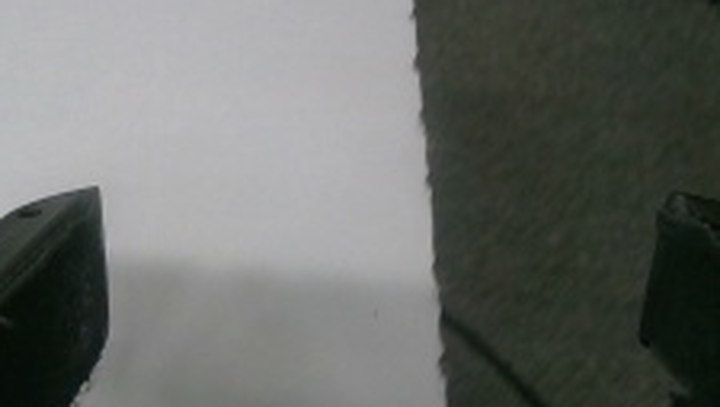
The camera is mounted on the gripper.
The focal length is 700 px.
**Question:** From the camera's point of view, is the point at column 699, row 72 or the point at column 619, row 344 farther away? Return JSON.
**Answer:** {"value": "point at column 699, row 72"}

**Question:** Estimate depth: the point at column 248, row 52. Give it in inches. Return JSON.
**Answer:** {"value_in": 6.8}

**Question:** What depth does the camera see the point at column 81, row 161 at? Give it in inches. Return JSON.
**Answer:** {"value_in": 5.7}

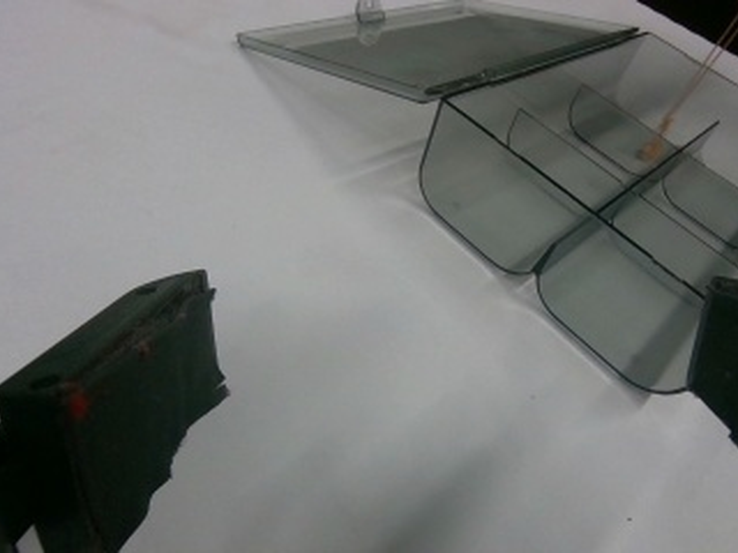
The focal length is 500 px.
**Question:** From the camera's point of view, is the point at column 372, row 508 or the point at column 88, row 63 farther away? Return JSON.
**Answer:** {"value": "point at column 88, row 63"}

**Question:** Estimate depth: the point at column 699, row 374. Give it in inches. Return JSON.
**Answer:** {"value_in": 3.3}

**Question:** What depth does the camera see the point at column 54, row 109 at? Give it in inches. Return JSON.
**Answer:** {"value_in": 7.7}

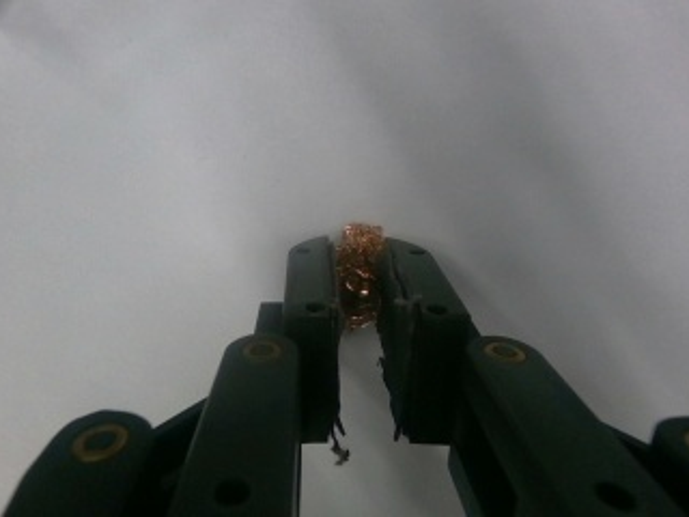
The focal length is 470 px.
**Question:** Estimate depth: the point at column 616, row 425. Give it in inches. Return JSON.
**Answer:** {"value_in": 4.8}

**Question:** What depth does the camera see the point at column 386, row 156 at? Give it in inches. Return JSON.
**Answer:** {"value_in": 4.3}

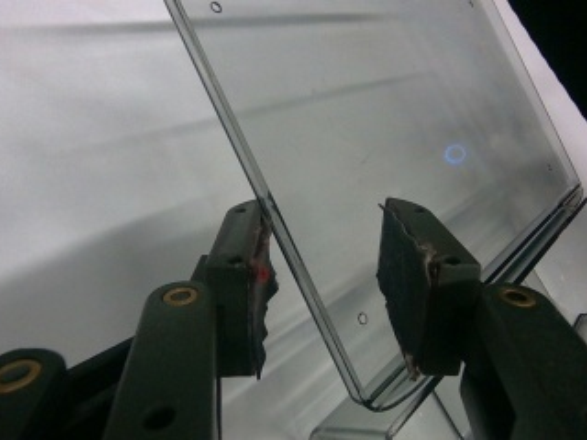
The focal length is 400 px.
**Question:** Estimate depth: the point at column 70, row 384. Give it in inches. Return JSON.
**Answer:** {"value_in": 2.4}

**Question:** What depth does the camera see the point at column 353, row 285 at? Give it in inches. Return JSON.
**Answer:** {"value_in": 6.1}

